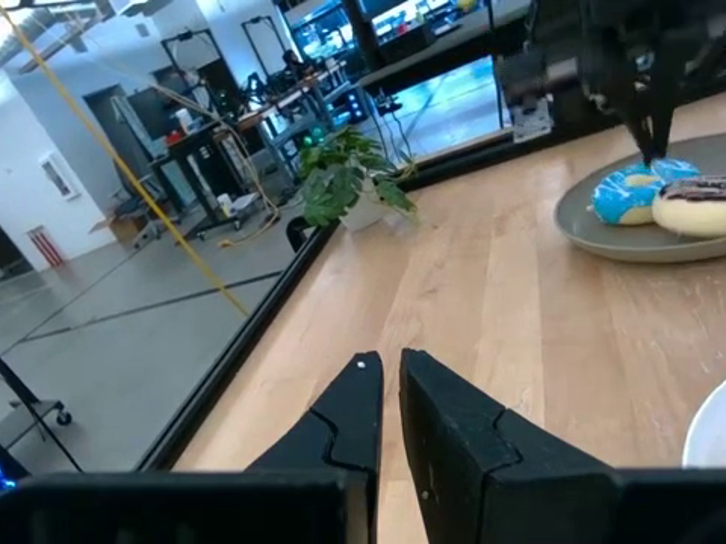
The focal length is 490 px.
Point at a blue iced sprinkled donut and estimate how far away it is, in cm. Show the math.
Pixel: (626, 191)
Edges: (606, 222), (668, 158)
Apparent size = √((668 − 606)² + (222 − 158)²) = 89 px
Real size ≈ 7.5 cm
Distance from the camera = focal length × real size ÷ apparent size = 490 × 7.5 ÷ 89 = 41.3 cm
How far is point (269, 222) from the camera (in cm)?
425.3
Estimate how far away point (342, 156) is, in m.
0.692
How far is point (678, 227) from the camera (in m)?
0.351
